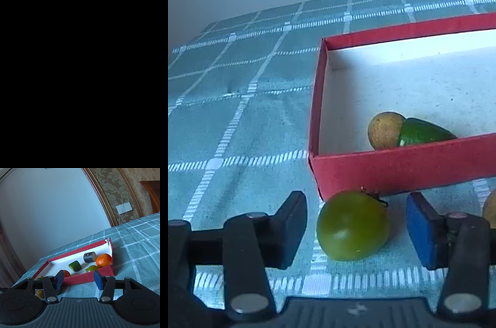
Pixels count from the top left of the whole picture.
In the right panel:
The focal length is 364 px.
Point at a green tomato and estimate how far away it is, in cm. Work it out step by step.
Position in the image: (351, 225)
Edge pixels: (316, 226), (389, 226)
Apparent size = 389 − 316 = 73 px
Real size ≈ 3.3 cm
Depth = focal length × real size / apparent size = 364 × 3.3 / 73 = 16.5 cm
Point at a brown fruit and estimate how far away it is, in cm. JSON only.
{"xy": [386, 131], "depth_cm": 21.4}
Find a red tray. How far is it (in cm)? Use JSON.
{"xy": [465, 155], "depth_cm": 18.2}
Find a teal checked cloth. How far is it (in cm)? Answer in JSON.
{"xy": [173, 134], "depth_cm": 30.3}
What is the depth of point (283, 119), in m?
0.295
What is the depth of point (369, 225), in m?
0.155
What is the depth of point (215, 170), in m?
0.248
